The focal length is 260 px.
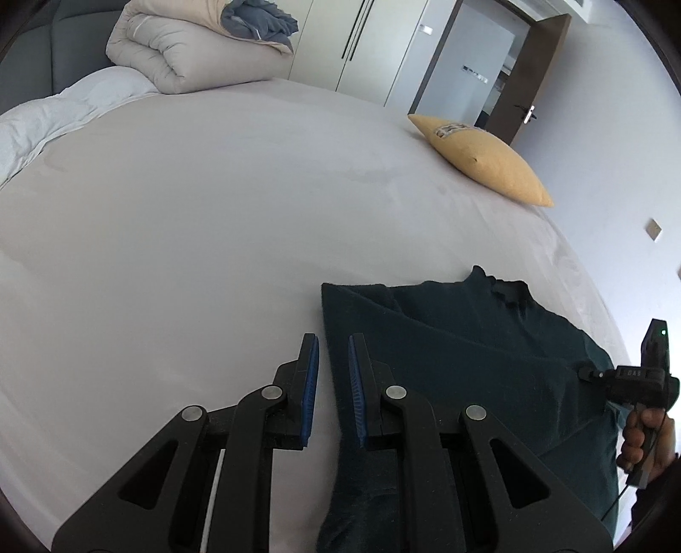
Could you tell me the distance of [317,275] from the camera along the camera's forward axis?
27.5 centimetres

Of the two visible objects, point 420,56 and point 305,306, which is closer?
point 305,306

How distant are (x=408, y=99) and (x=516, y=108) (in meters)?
1.05

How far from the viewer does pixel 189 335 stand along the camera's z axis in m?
0.19

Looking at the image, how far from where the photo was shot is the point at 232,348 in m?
0.20

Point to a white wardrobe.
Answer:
(362, 43)

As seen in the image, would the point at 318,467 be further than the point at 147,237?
No

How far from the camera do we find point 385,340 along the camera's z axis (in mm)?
219

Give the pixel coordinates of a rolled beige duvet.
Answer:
(183, 46)

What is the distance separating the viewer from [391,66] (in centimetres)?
150.6

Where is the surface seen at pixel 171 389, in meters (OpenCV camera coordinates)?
(-0.121, 0.088, 0.157)

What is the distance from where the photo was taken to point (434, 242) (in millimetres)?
379

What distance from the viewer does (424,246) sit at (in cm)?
36.3

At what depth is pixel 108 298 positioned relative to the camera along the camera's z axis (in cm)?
18.4

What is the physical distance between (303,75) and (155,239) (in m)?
1.99

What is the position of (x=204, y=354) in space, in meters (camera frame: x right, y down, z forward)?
(-0.101, 0.065, 0.185)

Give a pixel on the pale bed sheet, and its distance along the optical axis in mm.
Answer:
[212,234], 274 mm

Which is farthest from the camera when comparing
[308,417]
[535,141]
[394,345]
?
[535,141]

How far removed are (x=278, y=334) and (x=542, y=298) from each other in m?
0.45

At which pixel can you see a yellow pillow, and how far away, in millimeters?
[481, 161], 531 millimeters

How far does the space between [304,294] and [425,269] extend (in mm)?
169
